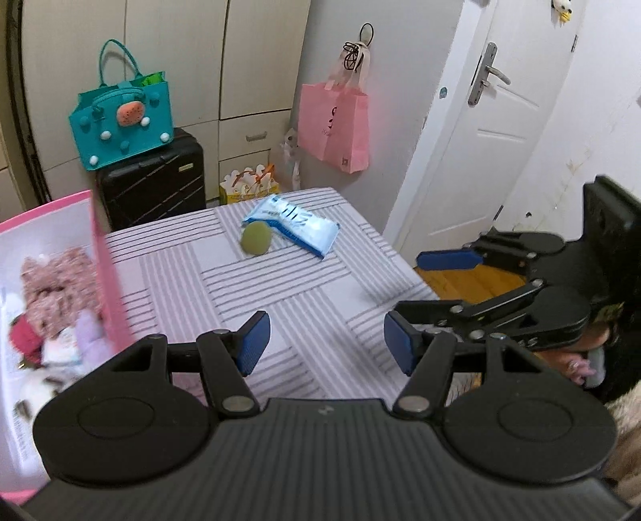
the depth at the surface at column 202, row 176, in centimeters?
92.1 cm
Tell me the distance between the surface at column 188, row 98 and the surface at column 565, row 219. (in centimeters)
184.4 cm
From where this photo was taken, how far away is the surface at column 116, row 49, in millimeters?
591 mm
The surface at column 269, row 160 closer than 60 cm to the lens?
No
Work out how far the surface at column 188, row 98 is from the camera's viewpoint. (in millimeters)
894 mm
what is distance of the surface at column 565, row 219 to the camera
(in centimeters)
121.5 cm
